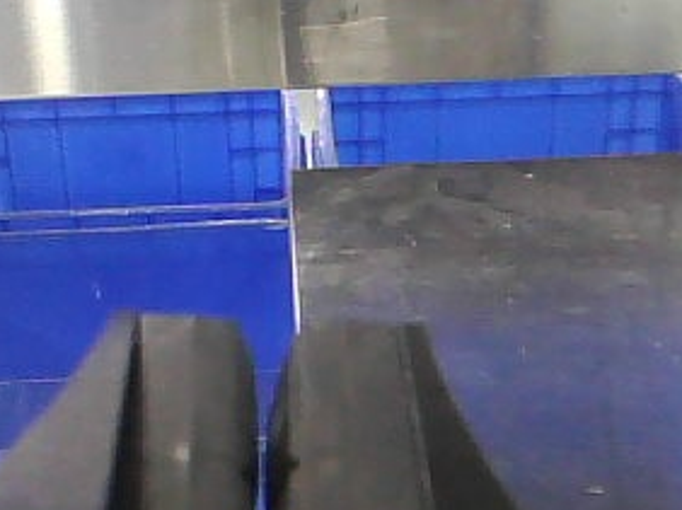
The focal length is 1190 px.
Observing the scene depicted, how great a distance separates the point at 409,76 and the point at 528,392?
0.666 ft

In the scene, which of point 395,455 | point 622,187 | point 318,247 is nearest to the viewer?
point 395,455

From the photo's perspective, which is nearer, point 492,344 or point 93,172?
point 492,344

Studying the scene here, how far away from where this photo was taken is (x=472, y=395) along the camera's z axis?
45.5 cm

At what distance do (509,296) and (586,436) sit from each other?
0.304ft

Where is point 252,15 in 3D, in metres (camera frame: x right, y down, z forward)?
(-0.043, -0.118, 0.578)

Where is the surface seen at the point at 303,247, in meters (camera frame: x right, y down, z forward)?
(-0.017, -0.003, 0.554)

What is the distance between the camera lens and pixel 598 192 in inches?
23.36

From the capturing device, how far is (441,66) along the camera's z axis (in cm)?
59.8

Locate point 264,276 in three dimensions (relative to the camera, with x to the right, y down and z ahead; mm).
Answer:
(-70, 20, 1093)

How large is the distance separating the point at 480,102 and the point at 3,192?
569mm

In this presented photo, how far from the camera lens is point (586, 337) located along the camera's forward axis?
488mm

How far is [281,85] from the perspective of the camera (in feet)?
1.955

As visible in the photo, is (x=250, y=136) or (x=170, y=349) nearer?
(x=170, y=349)

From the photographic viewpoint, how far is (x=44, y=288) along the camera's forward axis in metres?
1.076

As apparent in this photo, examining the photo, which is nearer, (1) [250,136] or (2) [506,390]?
(2) [506,390]

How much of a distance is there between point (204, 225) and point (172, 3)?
502 millimetres

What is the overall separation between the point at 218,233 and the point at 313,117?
34.0cm

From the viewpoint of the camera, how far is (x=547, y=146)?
1.428m

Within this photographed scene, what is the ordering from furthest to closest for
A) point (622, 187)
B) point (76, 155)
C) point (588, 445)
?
point (76, 155) → point (622, 187) → point (588, 445)

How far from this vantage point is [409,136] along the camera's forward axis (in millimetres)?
1416

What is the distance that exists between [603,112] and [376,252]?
94.2cm

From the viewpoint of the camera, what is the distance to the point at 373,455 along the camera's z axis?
0.095 m
